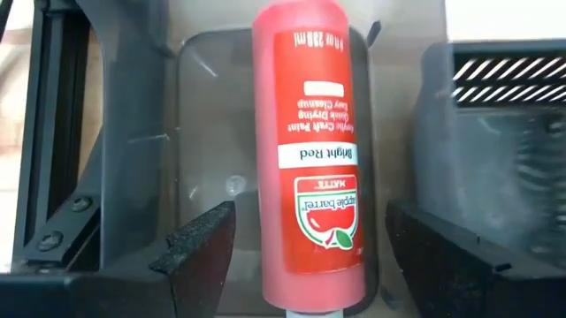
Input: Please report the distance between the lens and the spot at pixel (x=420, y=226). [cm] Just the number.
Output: 8.4
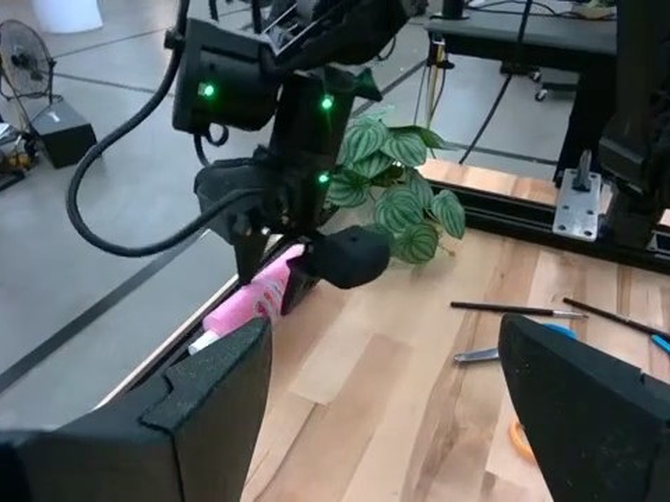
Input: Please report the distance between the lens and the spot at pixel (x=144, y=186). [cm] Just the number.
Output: 254.2
